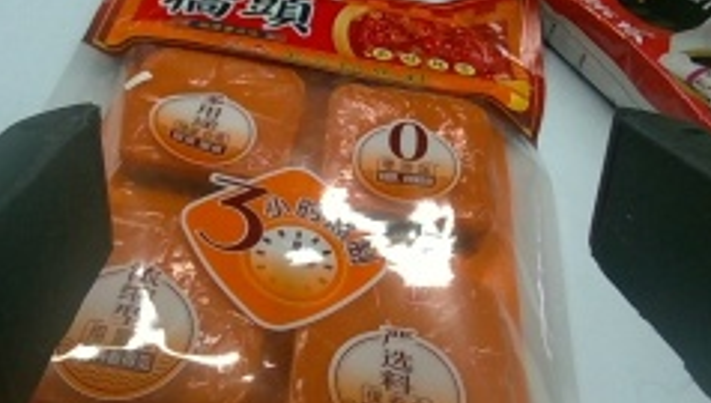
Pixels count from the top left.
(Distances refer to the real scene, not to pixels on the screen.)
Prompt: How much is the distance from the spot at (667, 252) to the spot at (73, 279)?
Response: 8.0 centimetres

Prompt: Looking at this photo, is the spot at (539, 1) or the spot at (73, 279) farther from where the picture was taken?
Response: The spot at (539, 1)

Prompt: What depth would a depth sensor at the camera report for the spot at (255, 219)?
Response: 18.8 centimetres

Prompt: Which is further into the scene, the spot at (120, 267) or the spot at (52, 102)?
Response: The spot at (52, 102)

